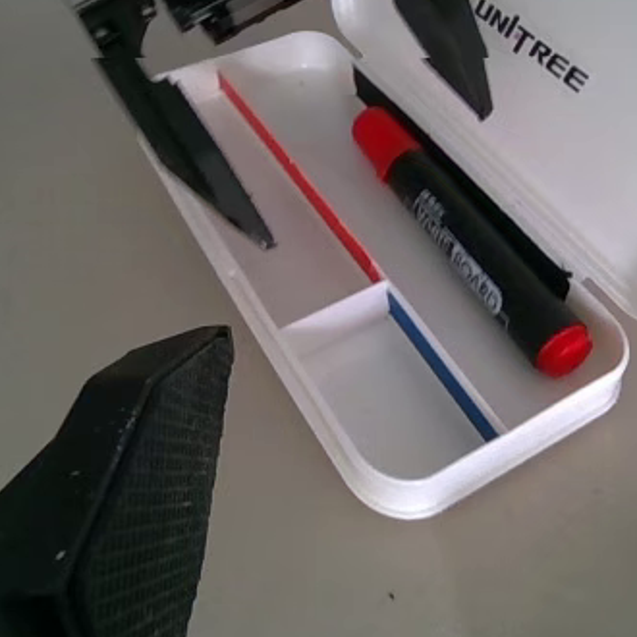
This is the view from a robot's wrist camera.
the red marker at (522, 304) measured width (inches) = 0.7
